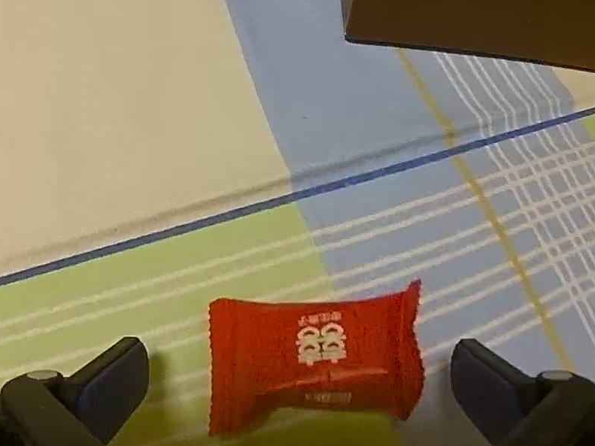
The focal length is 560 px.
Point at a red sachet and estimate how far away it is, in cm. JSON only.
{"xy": [335, 353], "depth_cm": 15.3}
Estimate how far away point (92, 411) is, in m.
0.108
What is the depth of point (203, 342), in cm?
17.6
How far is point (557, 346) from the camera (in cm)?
18.8
